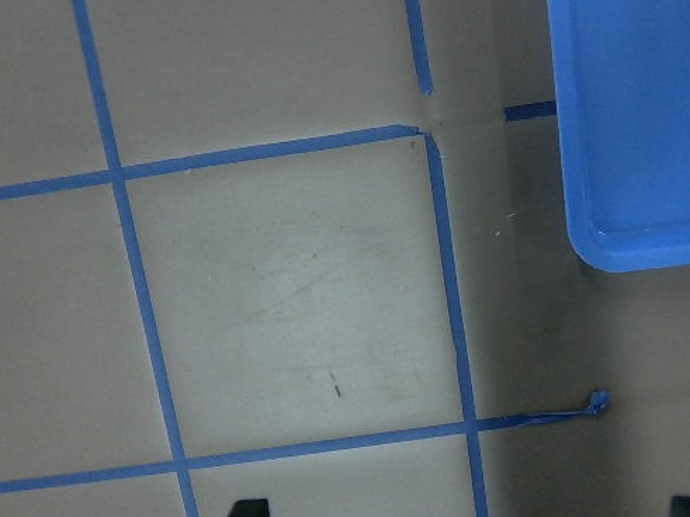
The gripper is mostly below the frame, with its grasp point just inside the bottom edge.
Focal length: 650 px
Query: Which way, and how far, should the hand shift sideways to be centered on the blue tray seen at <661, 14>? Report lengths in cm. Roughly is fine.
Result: right by 16cm
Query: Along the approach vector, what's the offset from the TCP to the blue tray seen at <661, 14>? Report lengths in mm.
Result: 328mm
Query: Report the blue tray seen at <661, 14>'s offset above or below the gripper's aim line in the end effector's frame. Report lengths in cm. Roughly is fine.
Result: up by 21cm
